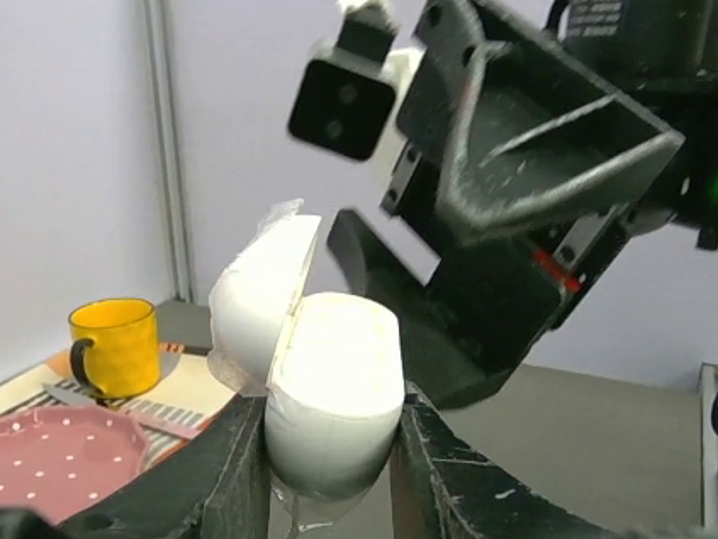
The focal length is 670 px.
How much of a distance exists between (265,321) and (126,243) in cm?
87.4

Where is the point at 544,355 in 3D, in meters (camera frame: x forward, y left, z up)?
(0.833, -0.230, -0.108)

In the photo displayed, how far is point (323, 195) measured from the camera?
893 millimetres

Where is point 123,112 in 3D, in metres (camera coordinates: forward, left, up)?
(0.905, 0.324, 0.214)

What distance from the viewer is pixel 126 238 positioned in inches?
36.74

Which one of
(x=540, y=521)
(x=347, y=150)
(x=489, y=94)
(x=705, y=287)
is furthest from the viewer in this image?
(x=705, y=287)

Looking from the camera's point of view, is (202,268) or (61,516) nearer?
(61,516)

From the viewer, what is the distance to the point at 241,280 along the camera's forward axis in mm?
125

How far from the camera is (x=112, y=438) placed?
594mm

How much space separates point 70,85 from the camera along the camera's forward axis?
0.818 meters

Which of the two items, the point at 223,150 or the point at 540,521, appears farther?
the point at 223,150

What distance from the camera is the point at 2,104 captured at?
28.95 inches

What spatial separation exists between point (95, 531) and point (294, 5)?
2.795ft

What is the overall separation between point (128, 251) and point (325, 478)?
892 mm

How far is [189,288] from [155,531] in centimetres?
100.2

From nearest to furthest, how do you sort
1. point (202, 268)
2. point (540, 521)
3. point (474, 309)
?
point (540, 521) → point (474, 309) → point (202, 268)

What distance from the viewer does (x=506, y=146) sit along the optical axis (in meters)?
0.181

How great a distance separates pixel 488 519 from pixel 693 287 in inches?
29.51

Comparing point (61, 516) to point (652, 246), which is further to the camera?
point (652, 246)

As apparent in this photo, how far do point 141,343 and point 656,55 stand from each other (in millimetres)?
561

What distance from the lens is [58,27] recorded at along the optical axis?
79.5 centimetres

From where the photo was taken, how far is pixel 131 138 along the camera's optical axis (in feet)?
3.040

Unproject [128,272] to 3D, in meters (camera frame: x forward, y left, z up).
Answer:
(0.942, 0.334, -0.004)
